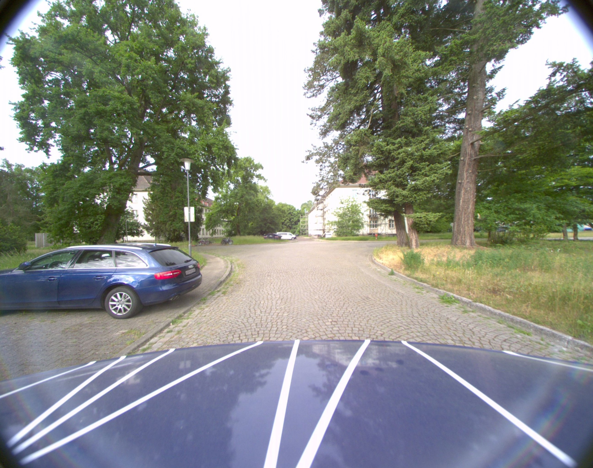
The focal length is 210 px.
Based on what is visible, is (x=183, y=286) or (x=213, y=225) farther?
(x=213, y=225)

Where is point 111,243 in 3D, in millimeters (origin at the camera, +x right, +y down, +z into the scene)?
(-16892, 693, 18892)

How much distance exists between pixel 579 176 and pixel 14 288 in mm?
27662

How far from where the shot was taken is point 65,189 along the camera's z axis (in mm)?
17228

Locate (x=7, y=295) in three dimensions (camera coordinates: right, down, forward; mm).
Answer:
(-5476, 1111, 3933)

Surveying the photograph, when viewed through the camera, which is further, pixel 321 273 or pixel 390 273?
pixel 321 273

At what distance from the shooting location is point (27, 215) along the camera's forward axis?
54.7m

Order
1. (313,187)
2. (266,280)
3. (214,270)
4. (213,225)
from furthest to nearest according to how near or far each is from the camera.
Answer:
(213,225), (313,187), (214,270), (266,280)

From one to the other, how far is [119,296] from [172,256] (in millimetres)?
1289

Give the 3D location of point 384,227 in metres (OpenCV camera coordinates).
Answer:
(19.79, -2.06, 47.26)

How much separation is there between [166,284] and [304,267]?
21.4ft

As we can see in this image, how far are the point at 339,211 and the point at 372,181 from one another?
98.3 ft

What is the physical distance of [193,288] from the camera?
191 inches

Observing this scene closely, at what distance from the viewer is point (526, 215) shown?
9.56 m

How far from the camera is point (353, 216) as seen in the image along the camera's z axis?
40721 millimetres

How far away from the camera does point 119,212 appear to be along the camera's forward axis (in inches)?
734

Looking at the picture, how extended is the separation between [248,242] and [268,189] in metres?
48.5

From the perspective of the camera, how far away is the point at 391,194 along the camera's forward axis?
11.4 m

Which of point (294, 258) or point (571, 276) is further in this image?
point (294, 258)

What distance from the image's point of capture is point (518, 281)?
4.98m

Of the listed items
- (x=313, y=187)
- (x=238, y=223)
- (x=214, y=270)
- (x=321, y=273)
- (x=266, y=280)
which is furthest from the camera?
(x=238, y=223)

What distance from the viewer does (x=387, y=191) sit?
39.4 ft

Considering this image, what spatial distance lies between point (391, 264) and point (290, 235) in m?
43.6
